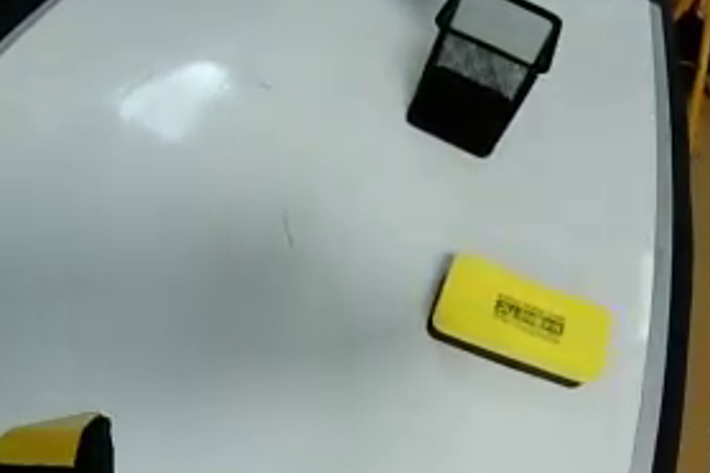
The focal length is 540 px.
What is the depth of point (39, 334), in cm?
24.7
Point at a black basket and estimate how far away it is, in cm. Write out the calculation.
Pixel: (479, 49)
Edges: (434, 46), (528, 91)
Span in the image = √((528 - 434)² + (91 - 46)²) = 104 px
Real span ≈ 6.9 cm
Depth = focal length · real span / span in the image = 540 · 6.9 / 104 = 35.8 cm
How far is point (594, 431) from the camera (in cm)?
30.2
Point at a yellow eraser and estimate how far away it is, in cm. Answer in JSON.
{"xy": [494, 311], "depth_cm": 30.4}
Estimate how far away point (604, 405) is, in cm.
31.3
